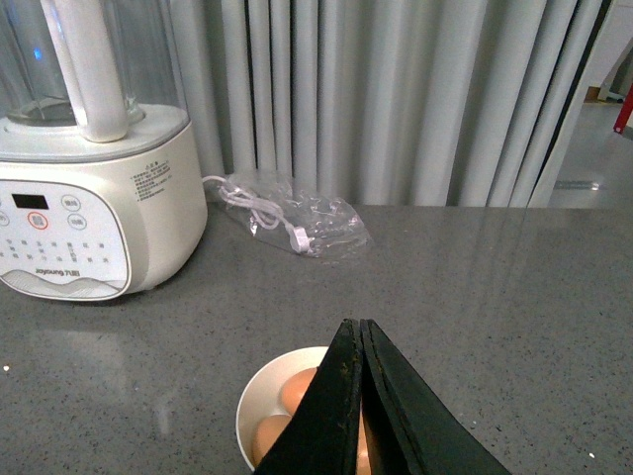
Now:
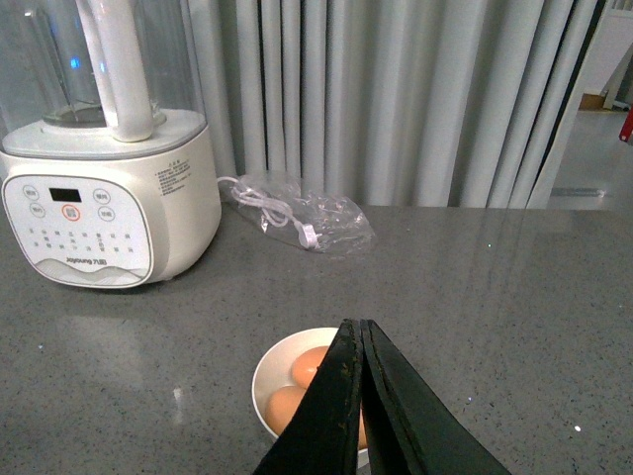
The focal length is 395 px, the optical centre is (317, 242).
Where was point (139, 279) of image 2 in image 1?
[117, 291]
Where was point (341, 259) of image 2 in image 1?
[335, 265]
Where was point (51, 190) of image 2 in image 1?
[15, 196]
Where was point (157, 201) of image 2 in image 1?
[134, 207]
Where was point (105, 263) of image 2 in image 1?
[78, 275]
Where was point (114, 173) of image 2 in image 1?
[84, 177]
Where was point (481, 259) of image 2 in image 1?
[482, 264]
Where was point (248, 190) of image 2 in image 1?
[237, 190]
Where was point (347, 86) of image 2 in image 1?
[341, 80]
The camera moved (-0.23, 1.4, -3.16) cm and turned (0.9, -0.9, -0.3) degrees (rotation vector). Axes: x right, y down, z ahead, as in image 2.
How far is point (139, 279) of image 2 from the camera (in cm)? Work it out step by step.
Same point in image 1: (117, 291)
Lens distortion: small
Corrected for the turn = (117, 291) rotated by (-0.9, 0.9, 0.3) degrees = (124, 296)
Parallax in y = 296 - 279 = 17 px
Pixels from centre = 296 - 242 = 54 px
Depth = (focal length · move down - pixels from centre · move ahead) / parallax = (395 · 1.4 - 54 · (-3.16)) / 17 = (553 - (-170.64)) / 17 = 723.64 / 17 = 42.6 cm
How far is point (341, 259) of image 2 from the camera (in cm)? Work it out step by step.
Same point in image 1: (335, 265)
Lens distortion: small
Corrected for the turn = (335, 265) rotated by (-0.9, 0.9, 0.3) degrees = (341, 271)
Parallax in y = 271 - 259 = 12 px
Pixels from centre = 271 - 242 = 29 px
Depth = (focal length · move down - pixels from centre · move ahead) / parallax = (395 · 1.4 - 29 · (-3.16)) / 12 = (553 - (-91.64)) / 12 = 644.64 / 12 = 53.7 cm
